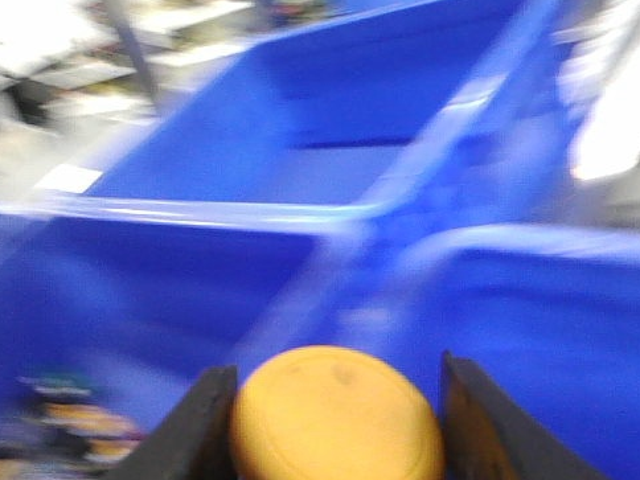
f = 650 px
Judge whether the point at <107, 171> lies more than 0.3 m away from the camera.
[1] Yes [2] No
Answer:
[1] Yes
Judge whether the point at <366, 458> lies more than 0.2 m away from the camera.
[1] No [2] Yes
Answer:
[1] No
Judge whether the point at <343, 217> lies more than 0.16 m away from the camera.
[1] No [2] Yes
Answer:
[2] Yes
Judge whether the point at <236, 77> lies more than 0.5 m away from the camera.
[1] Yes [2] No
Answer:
[1] Yes
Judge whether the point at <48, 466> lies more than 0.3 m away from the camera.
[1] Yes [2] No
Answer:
[1] Yes
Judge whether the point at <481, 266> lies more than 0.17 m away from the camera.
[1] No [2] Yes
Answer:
[2] Yes
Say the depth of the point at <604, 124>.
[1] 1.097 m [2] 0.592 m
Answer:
[2] 0.592 m
